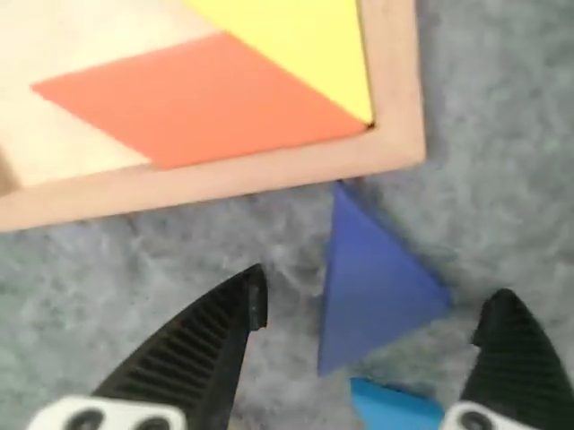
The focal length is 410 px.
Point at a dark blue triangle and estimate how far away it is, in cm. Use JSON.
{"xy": [377, 287], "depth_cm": 11.6}
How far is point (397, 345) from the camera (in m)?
0.132
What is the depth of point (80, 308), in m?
0.142
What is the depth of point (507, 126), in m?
0.095
